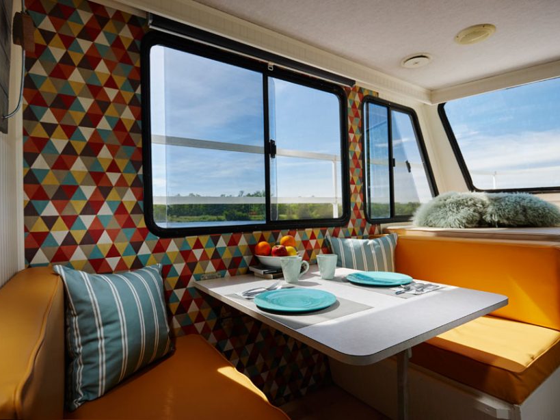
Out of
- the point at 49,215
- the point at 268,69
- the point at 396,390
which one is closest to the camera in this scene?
the point at 49,215

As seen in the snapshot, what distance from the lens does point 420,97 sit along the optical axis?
3.28 m

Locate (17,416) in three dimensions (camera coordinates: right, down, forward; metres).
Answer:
(-0.35, 0.28, 0.46)

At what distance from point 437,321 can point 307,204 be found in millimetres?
1657

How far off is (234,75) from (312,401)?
88.0 inches

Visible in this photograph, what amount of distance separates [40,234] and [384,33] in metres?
2.28

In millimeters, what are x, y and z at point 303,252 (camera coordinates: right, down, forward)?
(177, 308, 2492)

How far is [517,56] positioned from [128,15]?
9.09ft

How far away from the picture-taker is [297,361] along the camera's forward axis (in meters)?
2.38

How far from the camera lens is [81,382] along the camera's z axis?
124cm

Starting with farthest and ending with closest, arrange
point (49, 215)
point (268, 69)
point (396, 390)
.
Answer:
point (268, 69), point (396, 390), point (49, 215)

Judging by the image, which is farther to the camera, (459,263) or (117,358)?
(459,263)

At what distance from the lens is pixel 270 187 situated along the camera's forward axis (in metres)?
2.37

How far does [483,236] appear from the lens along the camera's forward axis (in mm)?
2341

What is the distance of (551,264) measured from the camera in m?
1.82

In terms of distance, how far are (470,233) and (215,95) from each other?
6.57 feet

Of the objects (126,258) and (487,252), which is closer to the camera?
(126,258)

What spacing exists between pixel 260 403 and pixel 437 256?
66.8 inches

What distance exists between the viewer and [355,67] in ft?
8.90

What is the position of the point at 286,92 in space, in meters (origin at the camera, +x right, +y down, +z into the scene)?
(0.05, -0.88, 2.54)

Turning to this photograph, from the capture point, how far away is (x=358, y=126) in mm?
2926

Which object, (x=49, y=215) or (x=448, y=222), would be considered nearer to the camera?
(x=49, y=215)

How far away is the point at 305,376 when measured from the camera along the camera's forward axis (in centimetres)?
241
